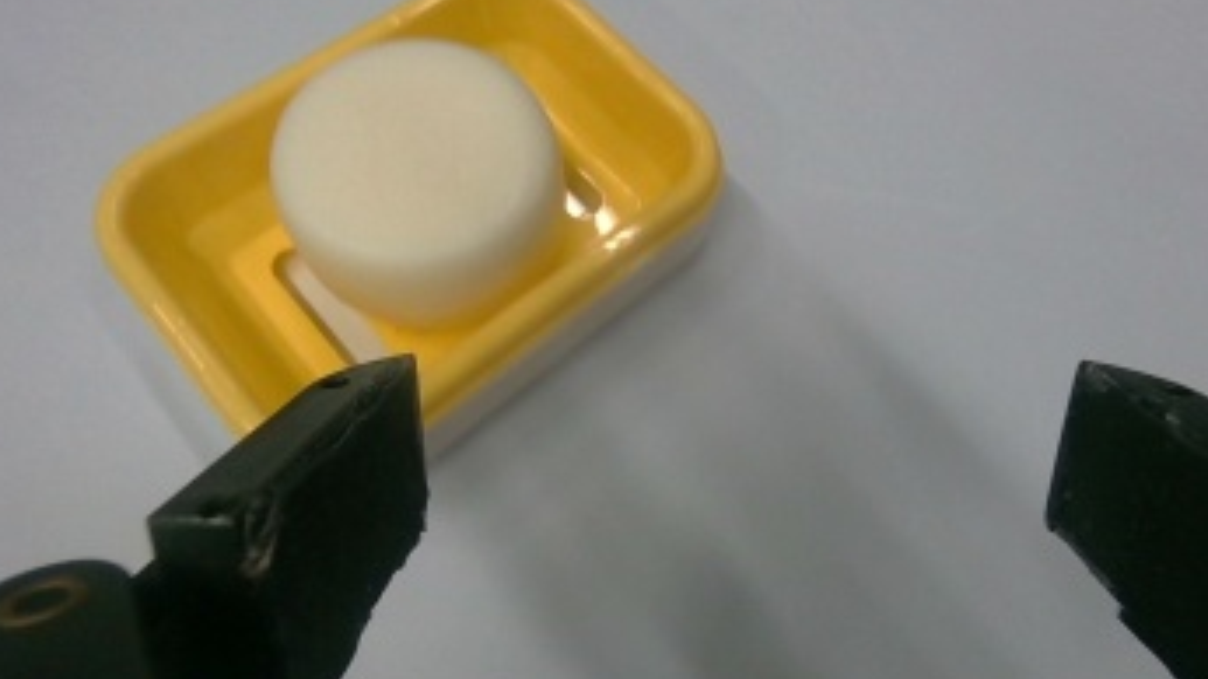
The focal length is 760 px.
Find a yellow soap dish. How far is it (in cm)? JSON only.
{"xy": [260, 334], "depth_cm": 18.2}
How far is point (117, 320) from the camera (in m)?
0.196
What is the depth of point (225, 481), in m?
0.065
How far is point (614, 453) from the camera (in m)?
0.195
